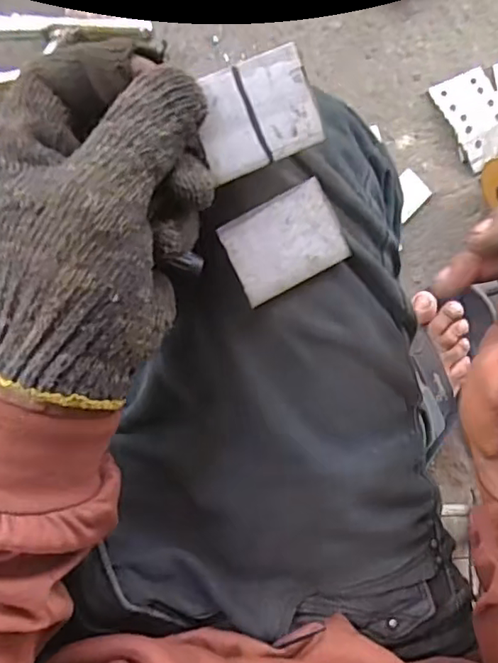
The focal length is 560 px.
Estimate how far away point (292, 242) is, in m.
0.259
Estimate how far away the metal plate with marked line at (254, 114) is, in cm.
23.1
